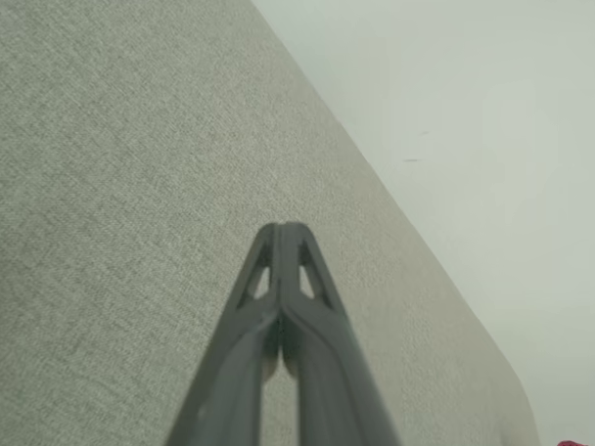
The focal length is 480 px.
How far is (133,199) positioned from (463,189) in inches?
23.65

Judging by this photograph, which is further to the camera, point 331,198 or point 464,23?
point 464,23

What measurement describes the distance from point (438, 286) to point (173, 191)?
1.148 feet

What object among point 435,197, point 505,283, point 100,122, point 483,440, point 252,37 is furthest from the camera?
point 505,283

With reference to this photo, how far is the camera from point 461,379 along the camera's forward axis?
0.442 m

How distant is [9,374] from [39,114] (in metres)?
0.084

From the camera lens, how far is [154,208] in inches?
7.42

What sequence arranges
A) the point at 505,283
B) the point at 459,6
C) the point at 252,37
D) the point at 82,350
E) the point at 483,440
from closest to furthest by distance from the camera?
the point at 82,350
the point at 252,37
the point at 483,440
the point at 459,6
the point at 505,283

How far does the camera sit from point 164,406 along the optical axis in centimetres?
17.2

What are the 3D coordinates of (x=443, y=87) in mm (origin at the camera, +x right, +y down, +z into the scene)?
(181, -169, 593)

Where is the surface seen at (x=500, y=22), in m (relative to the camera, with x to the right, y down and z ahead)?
(0.228, -0.226, 0.531)

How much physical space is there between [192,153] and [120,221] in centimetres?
5.7

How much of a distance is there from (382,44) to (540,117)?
22.6 cm

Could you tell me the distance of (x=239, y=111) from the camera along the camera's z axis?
0.264 meters

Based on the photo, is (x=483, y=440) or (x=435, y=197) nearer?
(x=483, y=440)

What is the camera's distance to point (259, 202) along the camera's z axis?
0.819ft

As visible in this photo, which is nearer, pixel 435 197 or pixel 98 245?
pixel 98 245

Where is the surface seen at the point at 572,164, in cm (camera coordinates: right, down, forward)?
(36.6, -7.8, 65.0)

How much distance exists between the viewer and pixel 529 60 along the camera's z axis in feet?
1.830

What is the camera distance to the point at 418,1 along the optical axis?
523 mm

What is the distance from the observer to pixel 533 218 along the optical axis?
0.723 metres

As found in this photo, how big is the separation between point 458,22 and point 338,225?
1.156ft

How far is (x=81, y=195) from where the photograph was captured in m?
0.164
